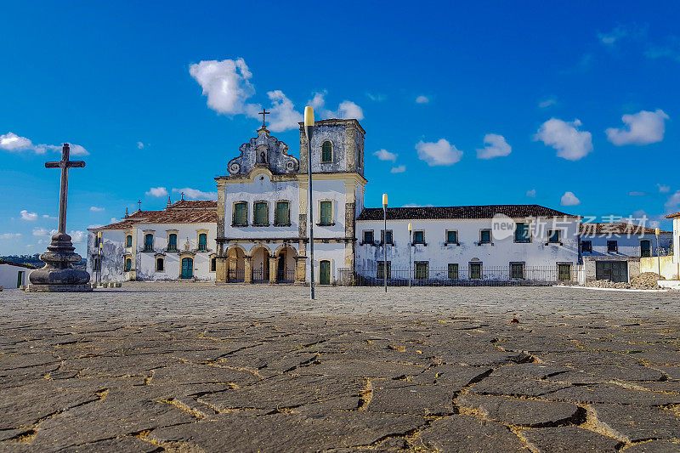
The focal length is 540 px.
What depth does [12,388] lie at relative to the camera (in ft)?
10.6

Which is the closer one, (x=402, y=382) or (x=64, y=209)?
(x=402, y=382)

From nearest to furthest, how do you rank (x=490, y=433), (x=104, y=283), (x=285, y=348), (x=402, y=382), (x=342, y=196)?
(x=490, y=433) < (x=402, y=382) < (x=285, y=348) < (x=104, y=283) < (x=342, y=196)

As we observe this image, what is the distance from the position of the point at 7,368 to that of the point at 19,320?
411 cm

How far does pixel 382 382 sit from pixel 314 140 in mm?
32422

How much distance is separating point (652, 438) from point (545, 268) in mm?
33419

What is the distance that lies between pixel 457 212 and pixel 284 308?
26.9m

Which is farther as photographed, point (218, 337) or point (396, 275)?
point (396, 275)

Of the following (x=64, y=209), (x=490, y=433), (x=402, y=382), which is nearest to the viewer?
(x=490, y=433)

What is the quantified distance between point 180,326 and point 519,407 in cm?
485

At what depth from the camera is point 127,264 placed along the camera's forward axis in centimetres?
4228

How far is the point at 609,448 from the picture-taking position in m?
2.25

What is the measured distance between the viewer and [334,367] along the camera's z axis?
395 cm

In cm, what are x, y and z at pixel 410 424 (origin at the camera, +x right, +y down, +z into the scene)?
(34, 95, 256)

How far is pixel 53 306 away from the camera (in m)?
10.7

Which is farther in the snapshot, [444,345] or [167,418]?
[444,345]

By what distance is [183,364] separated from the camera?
13.3 ft

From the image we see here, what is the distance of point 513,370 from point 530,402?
3.08 ft

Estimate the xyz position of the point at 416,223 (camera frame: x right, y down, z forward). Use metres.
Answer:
(5.00, -0.22, 35.22)

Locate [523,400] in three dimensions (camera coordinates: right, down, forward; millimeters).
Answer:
(1033, 983, 3021)

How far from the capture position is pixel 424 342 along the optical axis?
526cm

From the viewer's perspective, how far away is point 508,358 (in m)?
4.38

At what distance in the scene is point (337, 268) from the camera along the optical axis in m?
33.8
